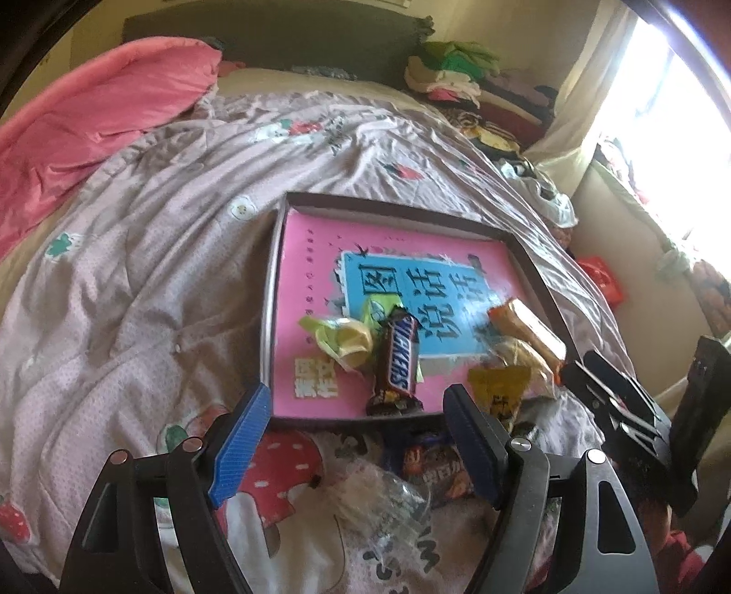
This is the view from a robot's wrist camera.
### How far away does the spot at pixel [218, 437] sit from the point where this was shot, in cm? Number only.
7.2

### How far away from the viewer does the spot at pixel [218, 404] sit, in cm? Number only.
15.3

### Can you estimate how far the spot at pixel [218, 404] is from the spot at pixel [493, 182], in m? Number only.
0.665

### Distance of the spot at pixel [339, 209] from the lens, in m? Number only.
0.294

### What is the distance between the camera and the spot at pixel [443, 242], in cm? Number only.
32.5

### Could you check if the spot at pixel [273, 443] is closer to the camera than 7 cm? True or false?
False

